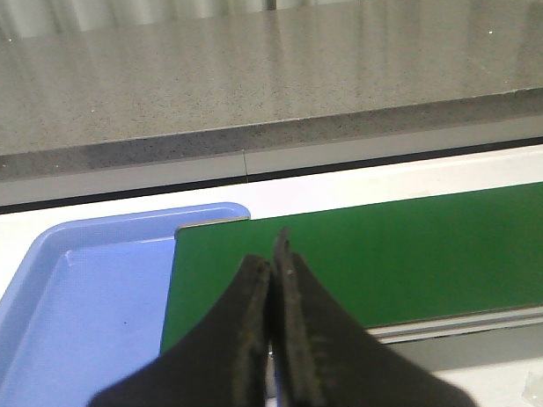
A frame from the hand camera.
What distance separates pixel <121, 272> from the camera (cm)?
50.8 centimetres
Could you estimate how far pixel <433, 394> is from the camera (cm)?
6.3 centimetres
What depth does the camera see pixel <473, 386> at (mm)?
373 millimetres
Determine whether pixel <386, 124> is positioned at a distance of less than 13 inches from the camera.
no
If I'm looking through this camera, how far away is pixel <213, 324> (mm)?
82 millimetres
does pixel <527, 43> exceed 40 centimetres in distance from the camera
yes
